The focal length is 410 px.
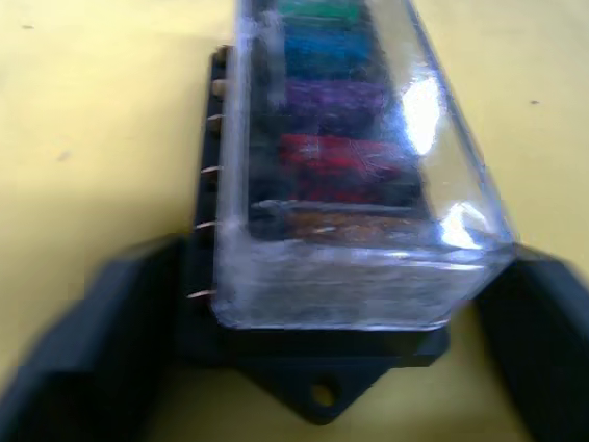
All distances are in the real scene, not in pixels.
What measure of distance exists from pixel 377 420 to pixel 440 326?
0.025 metres

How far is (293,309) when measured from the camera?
7.0 cm

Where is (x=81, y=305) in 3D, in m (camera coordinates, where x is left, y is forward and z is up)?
(0.034, 0.065, -0.014)

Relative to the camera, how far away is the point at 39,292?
0.087m

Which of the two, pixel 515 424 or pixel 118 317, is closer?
pixel 118 317

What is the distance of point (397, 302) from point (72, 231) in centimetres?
7.6

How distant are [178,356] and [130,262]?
0.065 feet

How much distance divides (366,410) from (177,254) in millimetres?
50

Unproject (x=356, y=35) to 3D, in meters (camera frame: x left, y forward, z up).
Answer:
(-0.015, 0.099, 0.045)

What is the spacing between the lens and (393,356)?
79 millimetres

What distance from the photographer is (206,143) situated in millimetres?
96

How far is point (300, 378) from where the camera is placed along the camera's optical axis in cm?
7.7

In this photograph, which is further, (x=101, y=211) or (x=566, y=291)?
(x=101, y=211)

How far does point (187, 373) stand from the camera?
0.080 metres

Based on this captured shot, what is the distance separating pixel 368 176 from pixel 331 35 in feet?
0.136

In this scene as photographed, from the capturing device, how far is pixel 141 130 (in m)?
0.116

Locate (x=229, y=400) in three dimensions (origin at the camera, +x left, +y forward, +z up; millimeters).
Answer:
(13, 83, -36)

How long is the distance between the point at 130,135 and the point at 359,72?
0.066 meters

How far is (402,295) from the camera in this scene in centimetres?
7.0

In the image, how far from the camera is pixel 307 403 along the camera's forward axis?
0.080 m
